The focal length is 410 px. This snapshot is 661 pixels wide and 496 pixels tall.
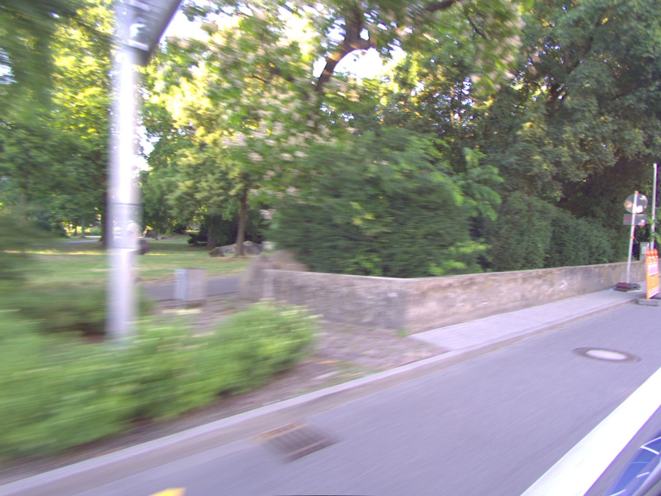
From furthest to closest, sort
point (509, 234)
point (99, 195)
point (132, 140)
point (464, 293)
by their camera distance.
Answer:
1. point (99, 195)
2. point (509, 234)
3. point (464, 293)
4. point (132, 140)

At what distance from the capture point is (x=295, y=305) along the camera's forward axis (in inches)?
265

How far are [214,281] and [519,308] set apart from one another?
7.73 metres

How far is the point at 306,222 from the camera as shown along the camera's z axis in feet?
26.0

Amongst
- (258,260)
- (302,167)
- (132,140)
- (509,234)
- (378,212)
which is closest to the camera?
(132,140)

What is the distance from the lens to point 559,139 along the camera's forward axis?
12.4 m

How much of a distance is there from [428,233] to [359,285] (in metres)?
2.32

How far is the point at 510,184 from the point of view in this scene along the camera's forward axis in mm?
12737

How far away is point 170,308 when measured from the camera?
296 inches

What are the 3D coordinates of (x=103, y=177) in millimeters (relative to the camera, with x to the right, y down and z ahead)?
(-18314, -5455, 32722)

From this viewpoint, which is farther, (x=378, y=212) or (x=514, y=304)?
(x=514, y=304)

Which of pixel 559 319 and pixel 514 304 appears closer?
pixel 559 319

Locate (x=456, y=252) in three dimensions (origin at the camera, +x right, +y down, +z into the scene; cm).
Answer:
(252, 8, 825)

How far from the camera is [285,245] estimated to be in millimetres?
8129

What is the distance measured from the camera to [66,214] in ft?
94.1

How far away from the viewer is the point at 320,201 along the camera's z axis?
802 cm

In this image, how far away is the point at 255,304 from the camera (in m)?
7.40

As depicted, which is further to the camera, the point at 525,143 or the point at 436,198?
the point at 525,143

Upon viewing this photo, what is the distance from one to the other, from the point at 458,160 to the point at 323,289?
35.9 feet

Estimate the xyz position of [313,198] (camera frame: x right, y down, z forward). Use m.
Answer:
(-0.34, -0.98, 8.35)

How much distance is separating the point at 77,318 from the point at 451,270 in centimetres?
648

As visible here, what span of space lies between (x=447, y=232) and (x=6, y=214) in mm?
7024

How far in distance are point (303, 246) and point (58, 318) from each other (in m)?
4.22
